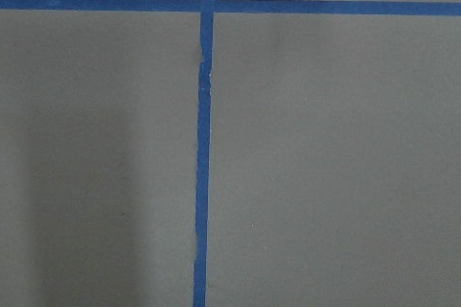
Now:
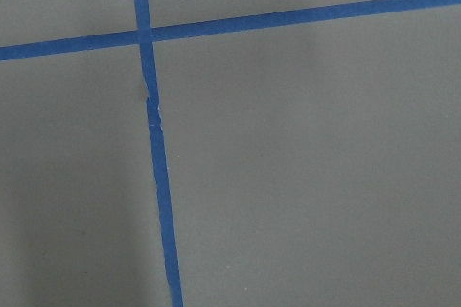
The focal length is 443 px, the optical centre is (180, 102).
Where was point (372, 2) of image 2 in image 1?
[422, 3]
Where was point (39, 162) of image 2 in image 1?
[93, 109]
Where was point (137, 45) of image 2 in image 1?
[199, 13]
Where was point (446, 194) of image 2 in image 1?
[458, 188]
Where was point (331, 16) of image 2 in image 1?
[382, 11]
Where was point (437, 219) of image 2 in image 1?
[447, 209]
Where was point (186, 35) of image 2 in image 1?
[245, 10]
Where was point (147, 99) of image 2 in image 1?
[200, 64]
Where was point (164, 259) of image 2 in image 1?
[195, 211]
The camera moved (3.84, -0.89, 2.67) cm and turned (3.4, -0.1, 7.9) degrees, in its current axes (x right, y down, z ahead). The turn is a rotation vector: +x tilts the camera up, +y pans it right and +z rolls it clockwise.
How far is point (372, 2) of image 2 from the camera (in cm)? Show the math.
Match in image 1: (422, 3)
Lens distortion: small
With the camera's turn undone = (422, 3) rotated by (-3.4, 0.1, -7.9) degrees = (406, -2)
Parallax in x = 406 − 372 = 34 px
Pixels from centre = 406 − 180 = 226 px
Depth = (focal length × move right − pixels from centre × move ahead) ÷ parallax = (443 × 3.84 − 226 × 2.67) ÷ 34 = (1701.12 − 603.42) ÷ 34 = 1097.7 ÷ 34 = 32.3 cm
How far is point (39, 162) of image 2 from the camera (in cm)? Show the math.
Match in image 1: (93, 109)
Lens distortion: small
With the camera's turn undone = (93, 109) rotated by (-3.4, 0.1, -7.9) degrees = (97, 147)
Parallax in x = 97 − 39 = 58 px
Pixels from centre = 97 − 180 = -83 px
Depth = (focal length × move right − pixels from centre × move ahead) ÷ parallax = (443 × 3.84 − (-83) × 2.67) ÷ 58 = (1701.12 − (-221.61)) ÷ 58 = 1922.73 ÷ 58 = 33.2 cm
